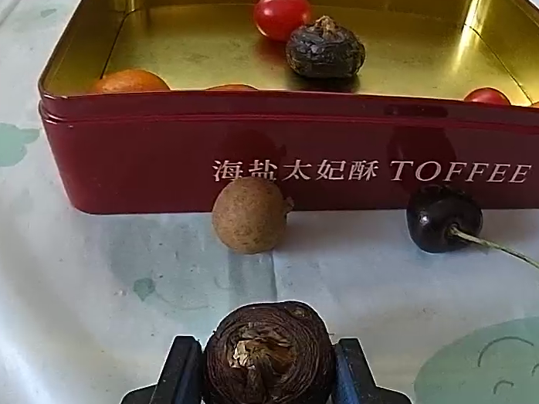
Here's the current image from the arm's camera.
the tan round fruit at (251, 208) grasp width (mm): 24
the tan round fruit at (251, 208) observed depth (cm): 14.7
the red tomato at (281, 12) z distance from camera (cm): 23.8
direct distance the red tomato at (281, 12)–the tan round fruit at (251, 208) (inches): 5.6
